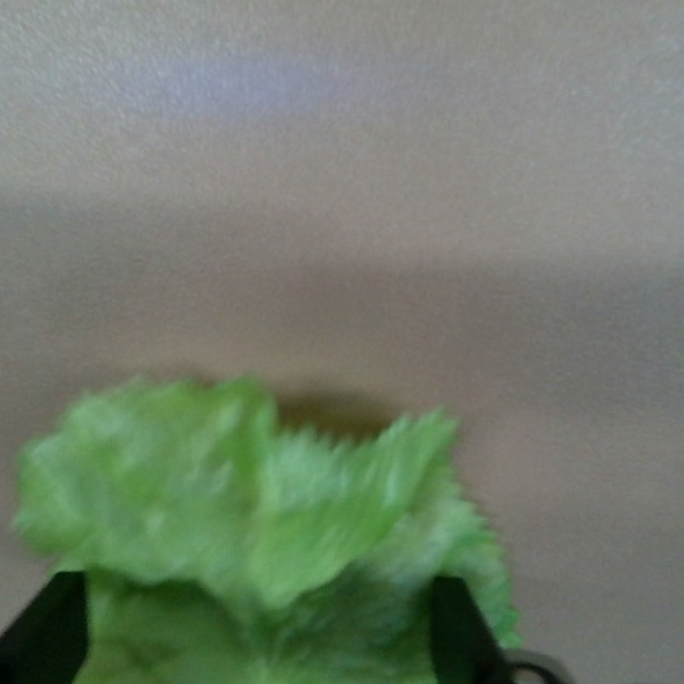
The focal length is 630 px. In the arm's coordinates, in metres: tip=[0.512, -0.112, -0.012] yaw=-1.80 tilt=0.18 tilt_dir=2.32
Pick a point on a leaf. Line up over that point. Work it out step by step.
Leaf: at (262, 575)
Spot straight below the gripper: (263, 593)
Gap right in the picture ≈ 0.006 m
Gap up in the picture ≈ 0.028 m
Picture right, in the arm's axes = (cos(yaw), sin(yaw)) = (cos(-1.80), sin(-1.80)) = (-0.227, -0.974)
Picture up, in the arm's axes = (-sin(yaw), cos(yaw)) = (0.974, -0.227)
Move = gap right × picture right + gap up × picture up = 0.006 × (-0.227, -0.974) + 0.028 × (0.974, -0.227) = (0.026, -0.012) m
Target = tip + move = (0.512, -0.112) + (0.026, -0.012) = (0.538, -0.124) m
Length of the move = √(0.026² + (-0.012)²) = 0.029 m
Lined up before the move (within 0.02 m)? 0.029 ≥ 0.02, so no
